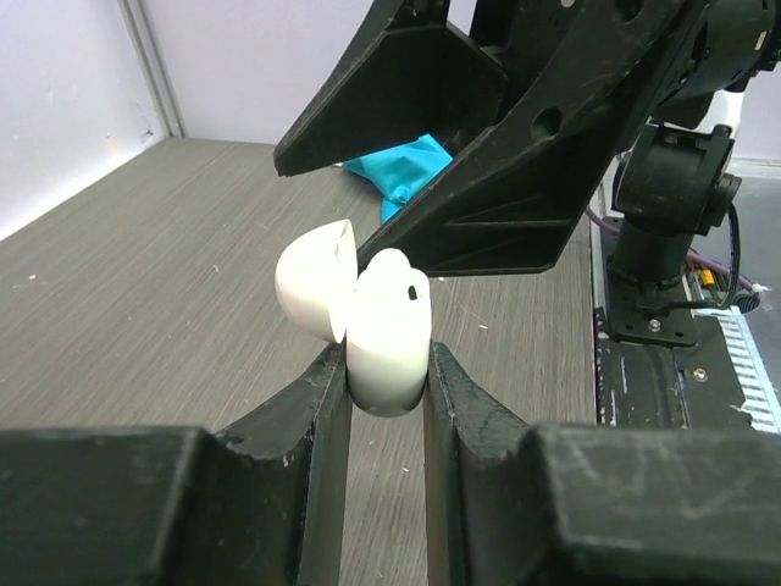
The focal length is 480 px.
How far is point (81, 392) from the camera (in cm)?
40.0
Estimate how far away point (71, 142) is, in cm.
70.0
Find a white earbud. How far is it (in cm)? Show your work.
Pixel: (383, 305)
Edge pixels: (308, 234), (423, 382)
Apparent size = sqrt((423 - 308)^2 + (382 - 234)^2) = 187 px
Actual size: about 4.8 cm
Distance from the camera = focal length * actual size / apparent size = 480 * 4.8 / 187 = 12.3 cm
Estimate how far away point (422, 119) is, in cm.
21.8
